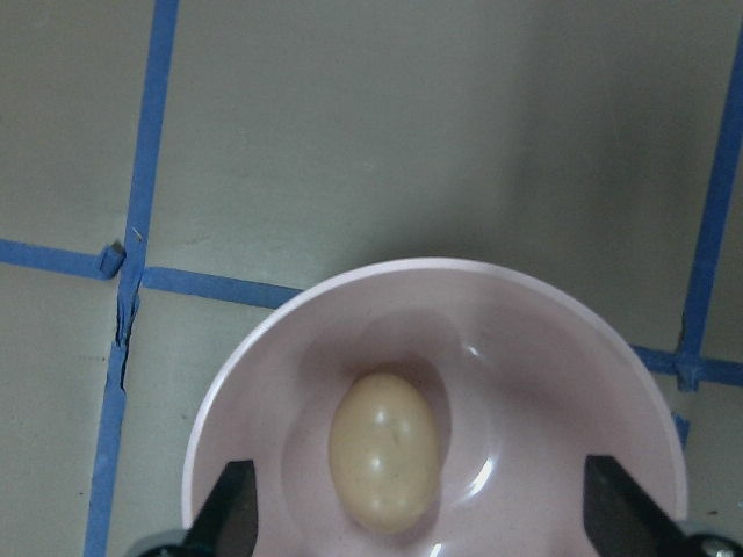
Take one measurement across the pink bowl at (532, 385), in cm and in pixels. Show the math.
Real size ~ 13.6 cm
Edge pixels: (201, 407), (666, 407)
Size in the image = 666 - 201 = 465 px
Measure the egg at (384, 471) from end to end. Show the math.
Real size ~ 5.6 cm
Edge pixels: (384, 373), (384, 532)
Size in the image = 532 - 373 = 159 px
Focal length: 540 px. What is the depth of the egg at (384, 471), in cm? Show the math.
Distance from the camera = focal length * real size / size in the image = 540 * 5.6 / 159 = 19.0 cm
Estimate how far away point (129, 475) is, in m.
0.233
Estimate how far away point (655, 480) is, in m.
0.165
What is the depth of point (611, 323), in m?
0.224
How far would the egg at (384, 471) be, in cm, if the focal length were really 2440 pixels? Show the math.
Distance from the camera = focal length * real size / size in the image = 2440 * 5.6 / 159 = 85.9 cm
